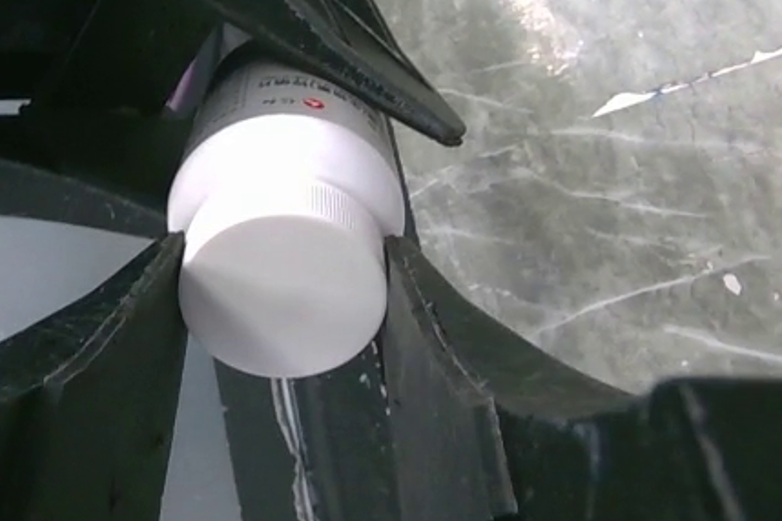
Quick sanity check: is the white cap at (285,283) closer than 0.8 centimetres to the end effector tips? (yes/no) no
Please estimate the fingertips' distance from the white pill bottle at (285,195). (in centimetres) 2.5
